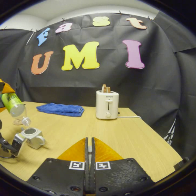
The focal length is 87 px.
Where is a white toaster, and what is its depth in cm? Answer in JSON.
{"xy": [107, 104], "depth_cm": 46.0}
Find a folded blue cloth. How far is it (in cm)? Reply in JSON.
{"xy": [60, 109], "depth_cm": 57.1}
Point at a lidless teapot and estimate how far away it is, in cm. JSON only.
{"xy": [31, 137], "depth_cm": 18.0}
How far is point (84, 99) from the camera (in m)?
0.738
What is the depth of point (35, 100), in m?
0.828
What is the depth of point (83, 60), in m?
0.675
